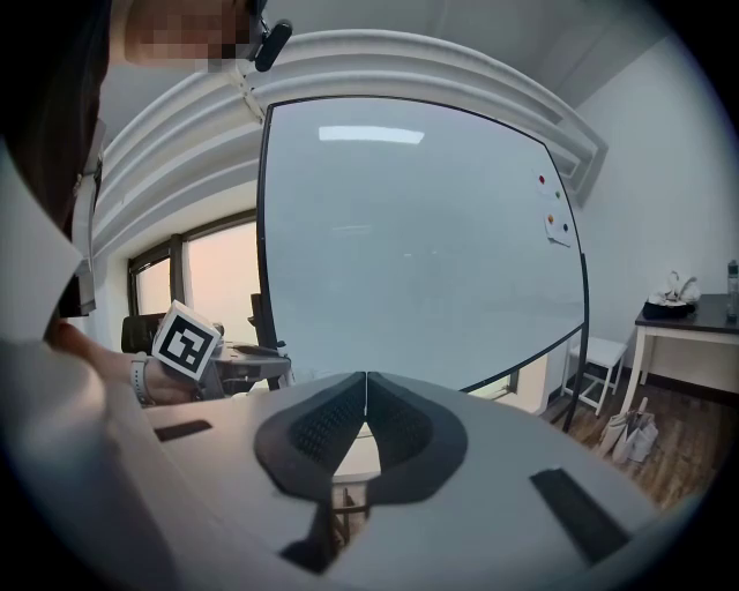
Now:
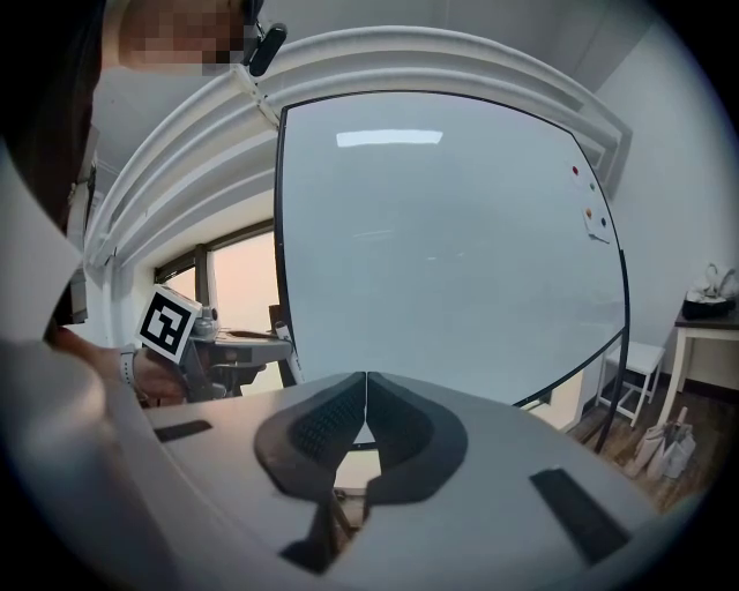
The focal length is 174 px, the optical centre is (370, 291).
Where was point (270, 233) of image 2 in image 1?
[250, 225]
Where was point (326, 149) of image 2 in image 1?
[310, 148]
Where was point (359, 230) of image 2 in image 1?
[337, 226]
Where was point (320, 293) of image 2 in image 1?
[301, 283]
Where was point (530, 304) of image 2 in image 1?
[490, 296]
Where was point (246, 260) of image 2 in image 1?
[224, 251]
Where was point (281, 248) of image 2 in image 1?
[262, 242]
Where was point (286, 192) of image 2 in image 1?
[268, 188]
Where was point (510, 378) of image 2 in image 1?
[472, 361]
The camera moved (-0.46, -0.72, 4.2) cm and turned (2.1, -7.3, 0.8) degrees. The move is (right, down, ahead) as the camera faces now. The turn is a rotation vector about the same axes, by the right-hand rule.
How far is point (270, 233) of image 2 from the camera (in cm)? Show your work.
Same point in image 1: (250, 225)
Lens distortion: too large to triangulate
Depth ≈ 115.3 cm
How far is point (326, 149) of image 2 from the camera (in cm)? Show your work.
Same point in image 1: (310, 148)
Lens distortion: too large to triangulate
Depth ≈ 32.8 cm
